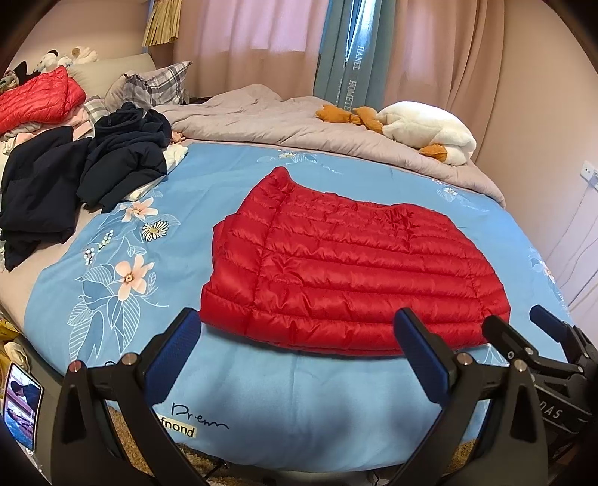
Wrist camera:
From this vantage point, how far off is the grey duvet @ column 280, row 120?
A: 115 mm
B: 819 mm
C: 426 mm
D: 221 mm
B
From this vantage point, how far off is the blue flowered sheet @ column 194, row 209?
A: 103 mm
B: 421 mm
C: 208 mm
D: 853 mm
B
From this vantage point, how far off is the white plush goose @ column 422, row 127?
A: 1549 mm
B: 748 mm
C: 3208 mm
B
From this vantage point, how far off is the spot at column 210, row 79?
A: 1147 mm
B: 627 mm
A
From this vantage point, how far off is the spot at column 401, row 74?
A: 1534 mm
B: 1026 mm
B
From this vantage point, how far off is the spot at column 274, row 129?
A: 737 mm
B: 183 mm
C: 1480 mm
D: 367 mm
A
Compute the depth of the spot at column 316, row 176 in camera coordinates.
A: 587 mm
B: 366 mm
A
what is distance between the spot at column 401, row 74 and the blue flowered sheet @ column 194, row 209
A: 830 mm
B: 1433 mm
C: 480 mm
B
